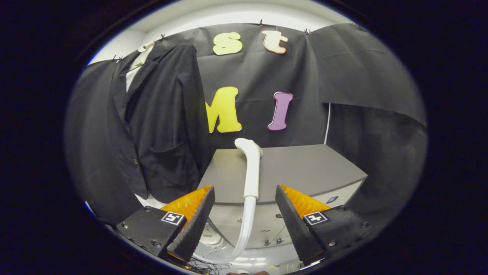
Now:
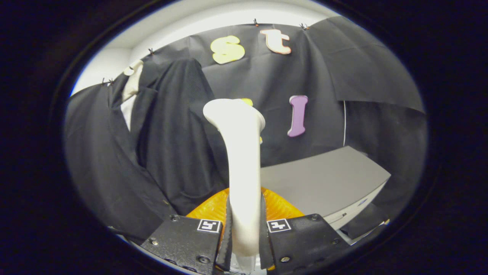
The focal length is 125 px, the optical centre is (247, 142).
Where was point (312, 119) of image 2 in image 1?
[294, 117]
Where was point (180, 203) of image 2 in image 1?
[147, 160]
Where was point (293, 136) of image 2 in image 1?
[273, 130]
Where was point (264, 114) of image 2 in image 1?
[247, 103]
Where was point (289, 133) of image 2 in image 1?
[270, 126]
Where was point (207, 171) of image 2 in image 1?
[174, 128]
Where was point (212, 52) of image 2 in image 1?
[214, 44]
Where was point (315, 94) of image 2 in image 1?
[301, 94]
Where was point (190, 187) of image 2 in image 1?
[158, 142]
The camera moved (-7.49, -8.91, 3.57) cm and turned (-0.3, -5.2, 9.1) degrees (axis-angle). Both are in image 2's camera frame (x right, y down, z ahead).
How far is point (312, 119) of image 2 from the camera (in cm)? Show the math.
Same point in image 1: (294, 117)
Lens distortion: too large to triangulate
Depth by eye ≈ 74.7 cm
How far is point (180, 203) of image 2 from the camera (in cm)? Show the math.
Same point in image 1: (147, 160)
Lens distortion: too large to triangulate
Depth by eye ≈ 27.2 cm
